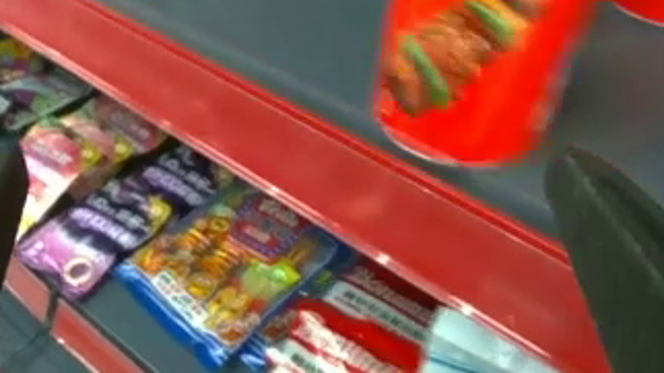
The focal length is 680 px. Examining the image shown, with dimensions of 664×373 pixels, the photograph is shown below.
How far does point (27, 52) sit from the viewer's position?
1007 millimetres

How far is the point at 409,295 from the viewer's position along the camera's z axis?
724 millimetres

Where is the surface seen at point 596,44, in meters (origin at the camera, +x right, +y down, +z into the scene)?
(0.122, -0.067, 0.339)

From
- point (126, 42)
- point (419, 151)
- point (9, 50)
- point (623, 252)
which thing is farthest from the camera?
point (9, 50)

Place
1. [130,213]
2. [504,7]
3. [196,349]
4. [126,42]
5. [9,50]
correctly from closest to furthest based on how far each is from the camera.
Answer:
[504,7]
[126,42]
[196,349]
[130,213]
[9,50]

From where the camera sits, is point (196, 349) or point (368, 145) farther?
point (196, 349)

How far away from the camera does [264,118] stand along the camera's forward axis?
0.289 metres

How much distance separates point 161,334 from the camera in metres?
0.670

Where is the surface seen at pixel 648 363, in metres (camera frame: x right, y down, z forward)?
(0.044, 0.025, 0.101)

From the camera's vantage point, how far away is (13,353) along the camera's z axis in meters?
1.076

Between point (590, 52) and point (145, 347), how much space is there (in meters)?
0.501

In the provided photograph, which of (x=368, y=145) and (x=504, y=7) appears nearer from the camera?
(x=504, y=7)

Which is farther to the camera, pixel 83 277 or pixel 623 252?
pixel 83 277

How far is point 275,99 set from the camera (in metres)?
0.287

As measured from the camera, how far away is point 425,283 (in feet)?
0.884

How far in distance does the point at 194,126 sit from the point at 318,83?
0.061 meters

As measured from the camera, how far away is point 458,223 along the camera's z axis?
25.6 cm

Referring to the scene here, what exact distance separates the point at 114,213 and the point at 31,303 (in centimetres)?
13.8

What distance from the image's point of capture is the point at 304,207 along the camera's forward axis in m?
0.290

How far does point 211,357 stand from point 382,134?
42.8 cm

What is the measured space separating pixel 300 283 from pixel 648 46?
435 millimetres

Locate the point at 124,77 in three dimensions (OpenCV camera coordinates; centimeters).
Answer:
(-10.3, -5.5, 32.8)

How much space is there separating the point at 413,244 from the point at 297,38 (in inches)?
4.60
